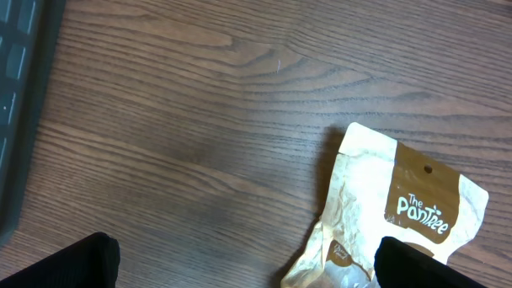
Prompt: If the packet located at x=400, y=197 and the dark grid located at x=5, y=85 traded places, would the dark grid located at x=5, y=85 end up to the right or left of the packet located at x=400, y=197?
A) left
B) right
Response: B

Prompt: Is the dark grid located at x=5, y=85 in the direction the gripper goes when it moves left in the camera image?
A) no
B) yes
Response: B

Prompt: Suppose the image is mirrored top-to-bottom; is the packet located at x=400, y=197 then positioned higher in it than the dark grid located at x=5, y=85?
A) no
B) yes
Response: B

Prompt: Would the packet located at x=400, y=197 be right of centre in a horizontally flipped copy of this image?
A) no
B) yes
Response: A

